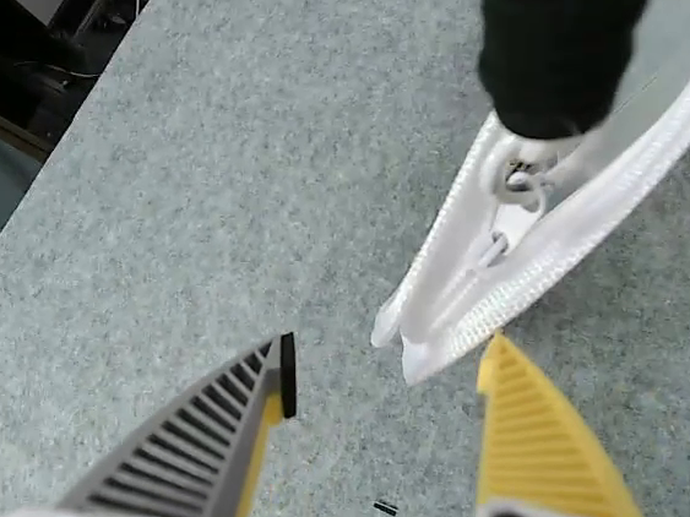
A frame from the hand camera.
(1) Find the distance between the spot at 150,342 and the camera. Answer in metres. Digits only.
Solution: 0.381
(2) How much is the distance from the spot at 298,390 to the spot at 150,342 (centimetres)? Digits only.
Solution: 11.8
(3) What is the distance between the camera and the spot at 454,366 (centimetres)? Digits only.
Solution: 31.2
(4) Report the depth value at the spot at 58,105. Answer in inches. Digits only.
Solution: 57.2
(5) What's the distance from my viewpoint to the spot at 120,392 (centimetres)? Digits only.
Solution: 37.8
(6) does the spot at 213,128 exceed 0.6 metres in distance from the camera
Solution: nope
